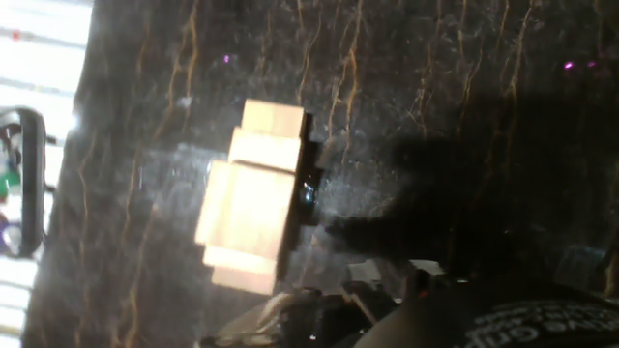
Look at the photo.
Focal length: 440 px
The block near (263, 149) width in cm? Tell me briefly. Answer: Roughly 2.1 cm.
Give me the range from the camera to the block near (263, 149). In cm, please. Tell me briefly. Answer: 30.0 cm from the camera.
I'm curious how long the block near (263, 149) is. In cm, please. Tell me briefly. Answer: My estimate is 4.7 cm.
